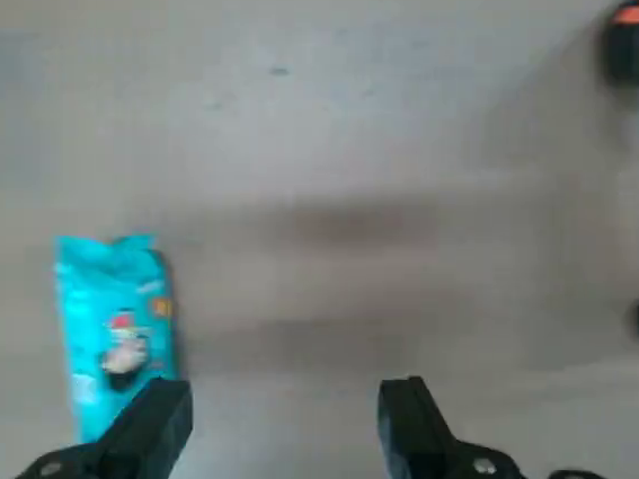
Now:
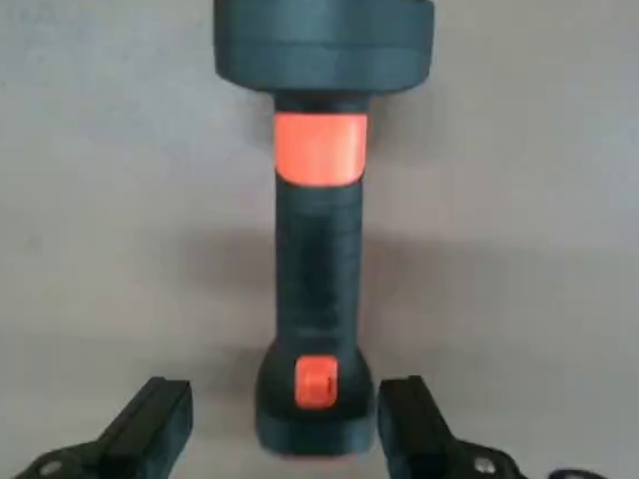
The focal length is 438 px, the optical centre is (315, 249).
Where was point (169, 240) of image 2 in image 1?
[538, 243]
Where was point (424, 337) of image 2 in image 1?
out of view
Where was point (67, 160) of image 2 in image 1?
[448, 193]
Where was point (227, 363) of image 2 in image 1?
[590, 337]
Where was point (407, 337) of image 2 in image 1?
out of view
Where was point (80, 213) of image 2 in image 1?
[461, 235]
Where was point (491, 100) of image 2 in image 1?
out of view
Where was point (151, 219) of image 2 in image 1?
[522, 228]
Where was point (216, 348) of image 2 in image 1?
[581, 326]
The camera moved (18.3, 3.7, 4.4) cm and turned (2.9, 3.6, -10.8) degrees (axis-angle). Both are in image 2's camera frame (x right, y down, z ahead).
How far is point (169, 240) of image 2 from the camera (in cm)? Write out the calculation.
Match in image 1: (538, 243)
Lens distortion: small
Without the rotation = (538, 243) rotated by (-2.9, -3.6, 10.8) degrees = (500, 303)
Shift in x = 500 - 169 = 331 px
Pixels from centre = 500 - 315 = 185 px
Depth = (focal length * move right - pixels from centre * move ahead) / shift = (438 * 18.3 - 185 * 4.4) / 331 = (8015.4 - 814) / 331 = 7201.4 / 331 = 21.8 cm
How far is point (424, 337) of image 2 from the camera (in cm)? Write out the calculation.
Match in image 1: out of view, so can't triangulate
Depth ≈ 22.8 cm
